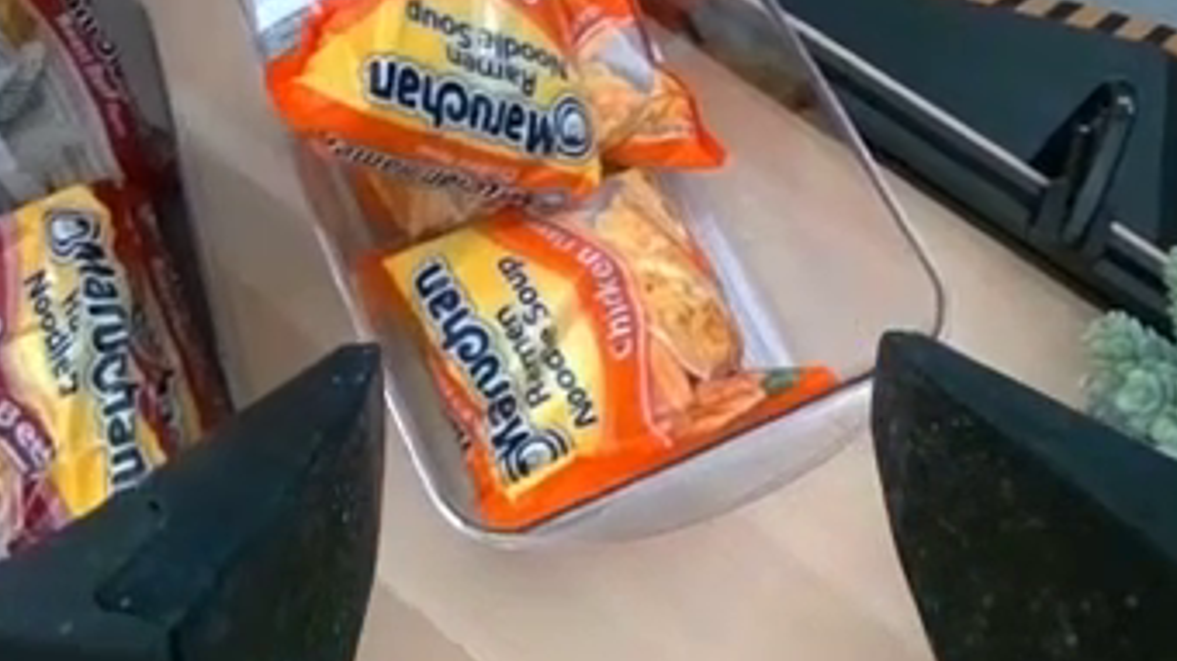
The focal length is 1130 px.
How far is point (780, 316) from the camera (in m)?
0.43
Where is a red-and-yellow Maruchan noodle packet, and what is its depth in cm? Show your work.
Pixel: (572, 323)
Edges: (551, 218), (663, 464)
Apparent span = sqrt((663 - 551)**2 + (464 - 218)**2) = 270 px
Actual span ~ 9.1 cm
Distance = focal length * actual span / apparent span = 1130 * 9.1 / 270 = 38.1 cm
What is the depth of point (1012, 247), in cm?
44.1
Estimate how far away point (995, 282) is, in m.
0.44
